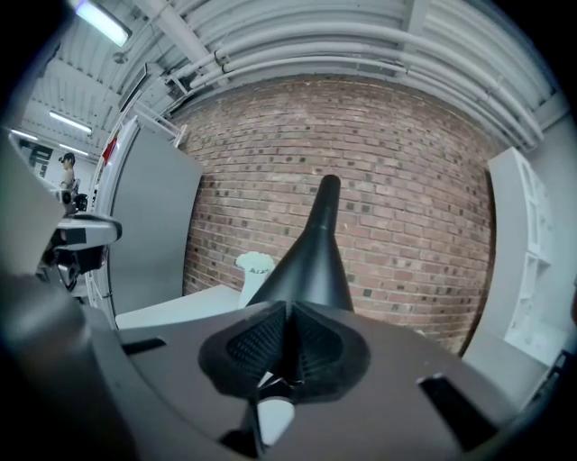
camera depth of pixel (x=198, y=157): 927 millimeters
camera depth of pixel (x=224, y=160): 851 millimeters
camera depth of pixel (x=216, y=157): 873 millimeters
camera depth of pixel (x=208, y=270): 820 millimeters
camera depth of pixel (x=402, y=215): 575 millimeters
